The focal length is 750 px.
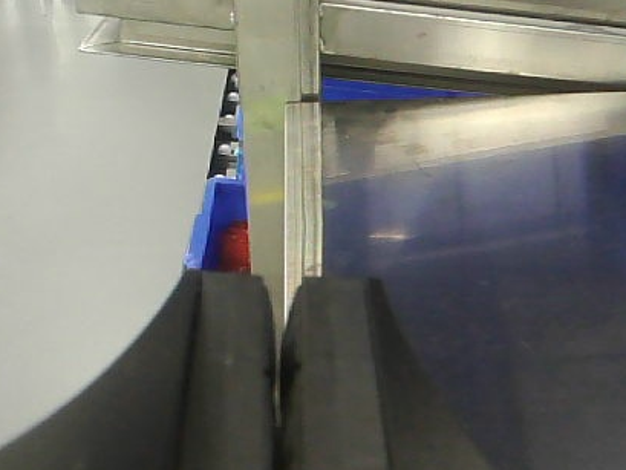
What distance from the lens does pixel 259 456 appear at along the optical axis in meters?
0.080

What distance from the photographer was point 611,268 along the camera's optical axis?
0.398 meters

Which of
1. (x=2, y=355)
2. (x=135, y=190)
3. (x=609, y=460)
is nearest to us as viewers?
(x=609, y=460)

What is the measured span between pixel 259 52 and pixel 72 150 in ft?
5.987

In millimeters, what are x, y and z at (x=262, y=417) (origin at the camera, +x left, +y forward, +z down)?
(6, 86, 20)

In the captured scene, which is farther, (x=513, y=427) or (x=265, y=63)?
(x=265, y=63)

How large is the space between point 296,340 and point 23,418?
4.463 ft

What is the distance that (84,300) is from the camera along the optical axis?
1.574 metres

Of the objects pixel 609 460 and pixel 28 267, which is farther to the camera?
pixel 28 267

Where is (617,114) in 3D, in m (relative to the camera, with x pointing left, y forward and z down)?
(-0.227, 0.579, -0.091)

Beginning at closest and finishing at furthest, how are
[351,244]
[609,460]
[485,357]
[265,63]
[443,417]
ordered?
[443,417] → [609,460] → [485,357] → [351,244] → [265,63]

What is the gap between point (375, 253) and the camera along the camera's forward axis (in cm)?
39.9

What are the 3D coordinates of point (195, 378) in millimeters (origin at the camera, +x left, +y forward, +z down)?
(14, 90, 17)

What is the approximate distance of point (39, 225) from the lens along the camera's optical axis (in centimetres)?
182.4

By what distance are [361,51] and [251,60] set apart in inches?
3.40

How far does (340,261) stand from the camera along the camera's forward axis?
1.288 ft

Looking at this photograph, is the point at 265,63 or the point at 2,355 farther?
the point at 2,355

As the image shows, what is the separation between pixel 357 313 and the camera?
0.335ft

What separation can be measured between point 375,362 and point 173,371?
24mm

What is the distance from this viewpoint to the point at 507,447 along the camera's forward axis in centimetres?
28.9

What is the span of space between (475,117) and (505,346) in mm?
262

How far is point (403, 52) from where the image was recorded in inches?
22.96

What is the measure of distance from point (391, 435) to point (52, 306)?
5.143 feet
